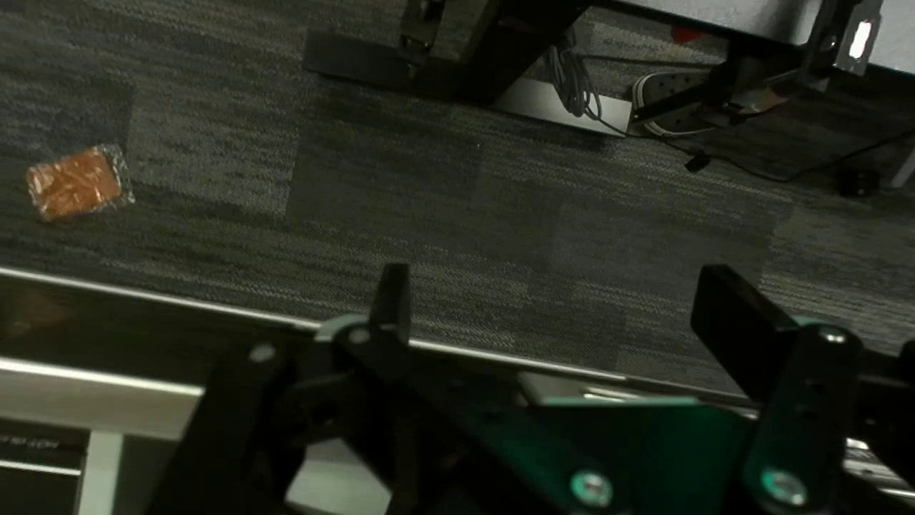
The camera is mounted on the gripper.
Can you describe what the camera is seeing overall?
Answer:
The view looks down past a black gripper at a dark grey carpeted floor. A small orange item in clear wrapping lies on the left, and a shoe and some cables are near the top right under a piece of furniture. Metal-edged surfaces run along the bottom.
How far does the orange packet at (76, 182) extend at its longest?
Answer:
Around 203 mm
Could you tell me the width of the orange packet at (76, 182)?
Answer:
Around 127 mm
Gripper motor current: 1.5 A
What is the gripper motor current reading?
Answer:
1.5 A
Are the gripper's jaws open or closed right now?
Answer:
They are open.
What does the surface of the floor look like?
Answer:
It is dark grey carpet with a streaky, textured pattern in lighter and darker patches.
